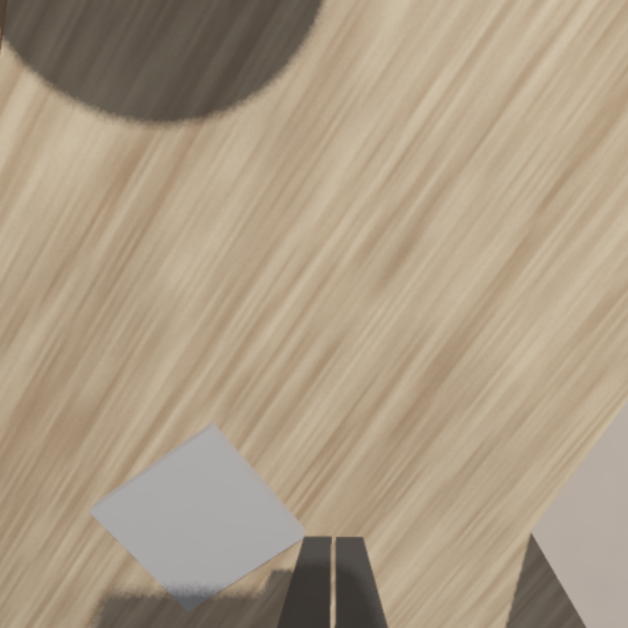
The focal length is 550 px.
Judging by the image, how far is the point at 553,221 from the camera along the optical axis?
150mm

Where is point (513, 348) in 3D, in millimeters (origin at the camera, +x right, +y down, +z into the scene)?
(59, 10, 160)

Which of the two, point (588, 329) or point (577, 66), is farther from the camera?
point (588, 329)

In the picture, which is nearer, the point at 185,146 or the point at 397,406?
the point at 185,146

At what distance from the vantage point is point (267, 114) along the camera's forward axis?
0.464ft

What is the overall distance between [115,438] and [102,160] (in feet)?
0.268

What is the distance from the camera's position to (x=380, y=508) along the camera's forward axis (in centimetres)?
17.6

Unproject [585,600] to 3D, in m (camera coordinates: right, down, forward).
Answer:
(0.073, 0.077, 0.147)

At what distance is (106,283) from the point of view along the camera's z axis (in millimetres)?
154

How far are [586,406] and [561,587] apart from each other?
67mm

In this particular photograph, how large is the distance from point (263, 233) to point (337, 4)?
0.200 feet

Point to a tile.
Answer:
[198, 517]

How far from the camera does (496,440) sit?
6.66 inches

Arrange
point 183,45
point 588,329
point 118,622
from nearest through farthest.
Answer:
point 183,45 < point 588,329 < point 118,622

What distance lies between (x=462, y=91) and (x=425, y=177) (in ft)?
0.078

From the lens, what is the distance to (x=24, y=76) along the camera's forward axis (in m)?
0.138

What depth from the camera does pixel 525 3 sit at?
134 mm

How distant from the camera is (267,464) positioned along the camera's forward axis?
17.1 centimetres
